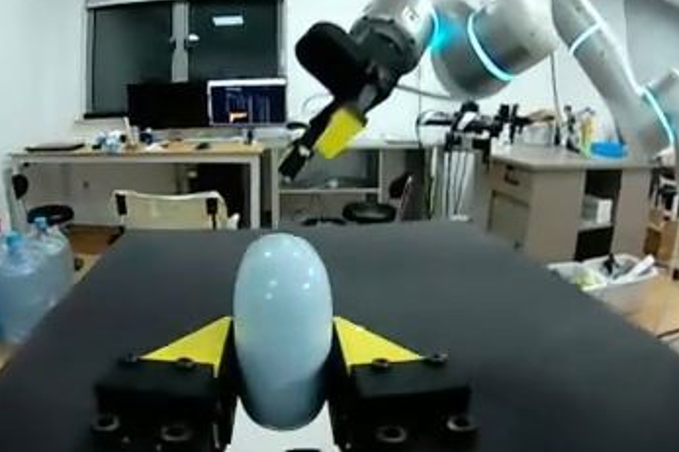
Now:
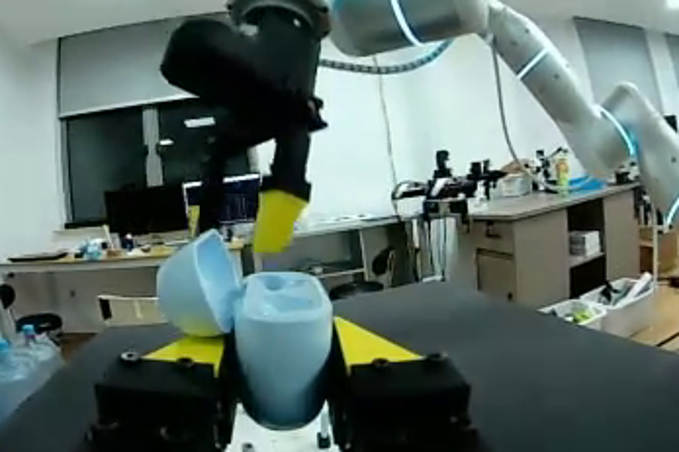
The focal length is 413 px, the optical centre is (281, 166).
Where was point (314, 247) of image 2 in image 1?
[332, 163]
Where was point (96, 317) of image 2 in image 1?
[110, 212]
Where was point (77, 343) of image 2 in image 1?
[87, 236]
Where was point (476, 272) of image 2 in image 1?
[488, 214]
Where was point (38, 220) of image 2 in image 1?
[57, 108]
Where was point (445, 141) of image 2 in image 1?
hidden
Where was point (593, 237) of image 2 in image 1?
[606, 205]
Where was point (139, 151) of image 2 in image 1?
[167, 45]
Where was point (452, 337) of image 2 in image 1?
[482, 287]
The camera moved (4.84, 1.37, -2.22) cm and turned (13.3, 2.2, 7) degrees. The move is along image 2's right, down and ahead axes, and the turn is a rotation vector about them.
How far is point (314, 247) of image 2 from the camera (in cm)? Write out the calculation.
Match in image 1: (332, 163)
Lens distortion: small
Corrected for the turn = (332, 163) rotated by (-13.3, -2.2, -7) degrees = (322, 255)
Disparity in x = 322 - 314 = 8 px, too small to triangulate
Estimated depth ≈ 292.8 cm
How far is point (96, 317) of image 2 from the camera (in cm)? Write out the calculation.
Match in image 1: (110, 212)
Lens distortion: too large to triangulate
Estimated depth ≈ 271.6 cm
